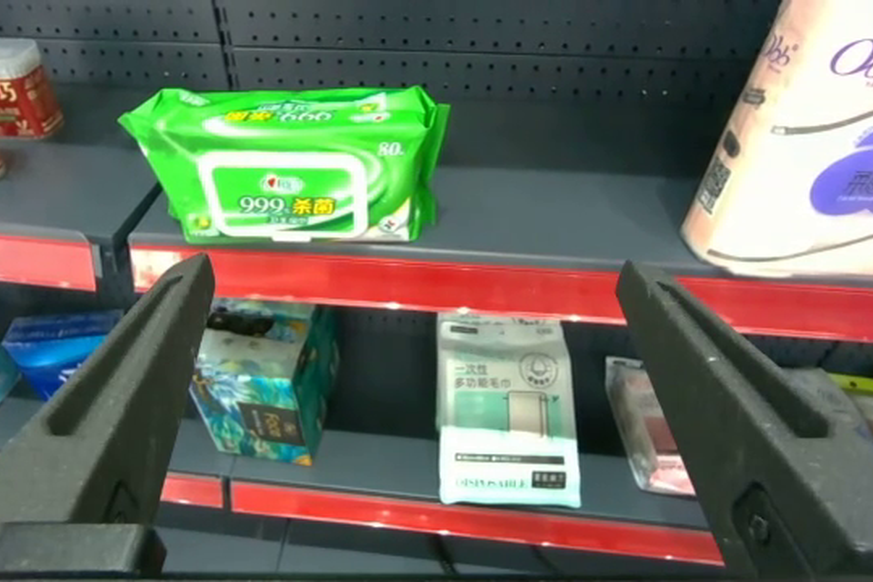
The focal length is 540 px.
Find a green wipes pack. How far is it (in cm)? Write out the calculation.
Pixel: (288, 167)
Endpoints: (153, 166), (435, 164)
Apparent size = sqrt((435 - 153)**2 + (166 - 164)**2) = 282 px
Actual size ~ 19.5 cm
Distance from the camera = focal length * actual size / apparent size = 540 * 19.5 / 282 = 37.3 cm
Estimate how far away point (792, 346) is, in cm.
75.1
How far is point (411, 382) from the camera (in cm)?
80.2
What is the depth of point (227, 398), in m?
0.599
